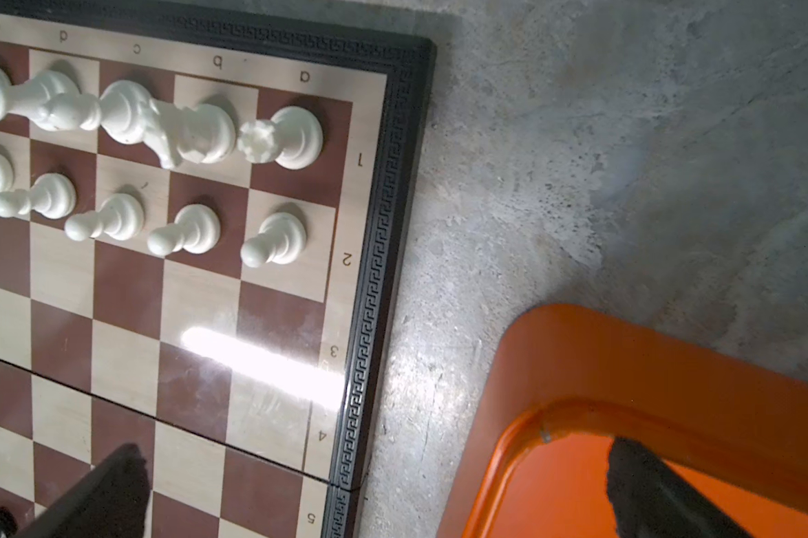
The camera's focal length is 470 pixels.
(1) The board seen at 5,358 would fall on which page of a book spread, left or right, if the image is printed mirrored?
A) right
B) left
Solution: A
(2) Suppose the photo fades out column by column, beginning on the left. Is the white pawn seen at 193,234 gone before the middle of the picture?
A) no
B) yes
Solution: B
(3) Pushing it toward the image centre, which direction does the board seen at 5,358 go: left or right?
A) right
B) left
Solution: A
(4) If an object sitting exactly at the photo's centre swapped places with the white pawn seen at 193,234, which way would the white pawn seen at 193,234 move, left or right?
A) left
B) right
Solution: B
